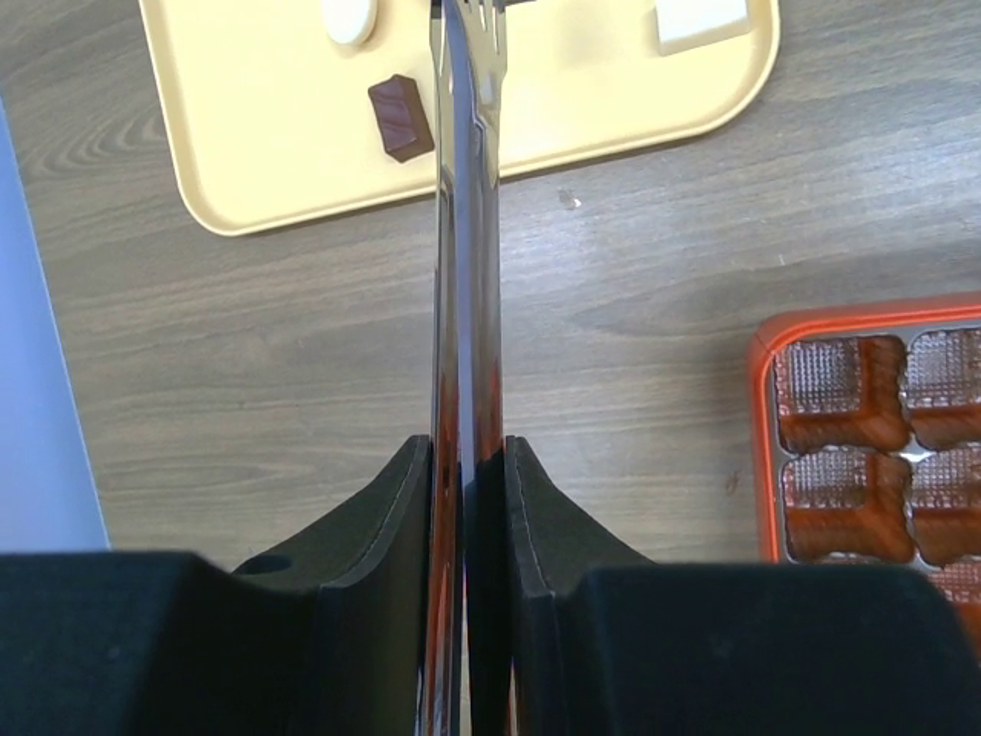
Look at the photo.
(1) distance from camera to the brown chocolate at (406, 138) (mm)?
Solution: 280 millimeters
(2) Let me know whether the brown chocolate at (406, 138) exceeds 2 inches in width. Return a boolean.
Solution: False
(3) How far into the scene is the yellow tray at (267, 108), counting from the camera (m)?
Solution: 0.320 meters
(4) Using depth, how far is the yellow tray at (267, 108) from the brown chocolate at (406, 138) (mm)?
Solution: 96 millimeters
